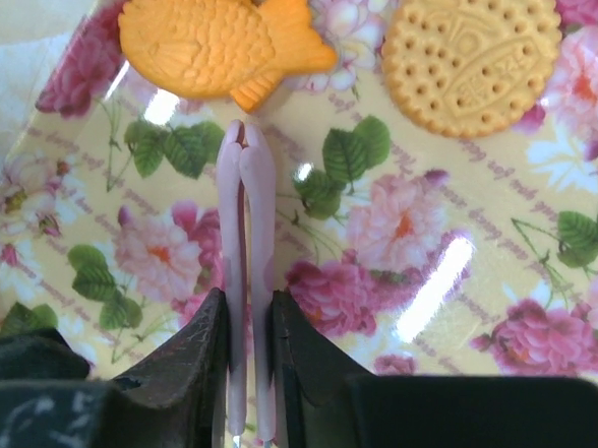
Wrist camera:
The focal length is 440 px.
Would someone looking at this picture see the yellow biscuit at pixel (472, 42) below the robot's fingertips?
No
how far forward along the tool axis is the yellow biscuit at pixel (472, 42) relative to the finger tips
About 3.9 centimetres
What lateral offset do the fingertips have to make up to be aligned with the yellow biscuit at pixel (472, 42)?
6.1 centimetres right
